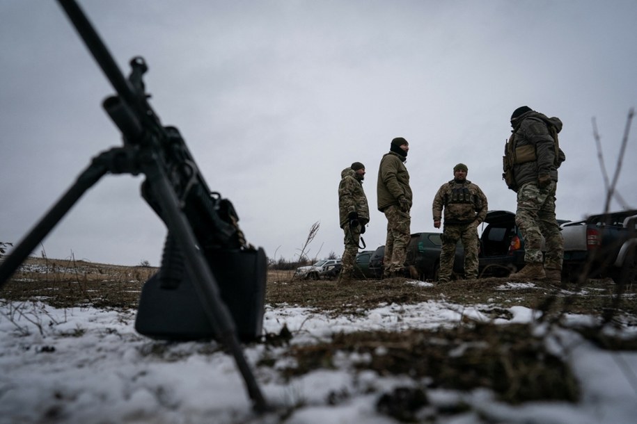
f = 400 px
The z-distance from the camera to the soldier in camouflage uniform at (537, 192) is 425.4cm.
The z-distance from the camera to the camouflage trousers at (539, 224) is 436.9cm.
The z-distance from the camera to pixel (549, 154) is 421.9cm.
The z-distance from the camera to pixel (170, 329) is 190.6cm.
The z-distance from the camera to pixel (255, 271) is 192.6cm.
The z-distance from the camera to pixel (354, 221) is 560.7cm.
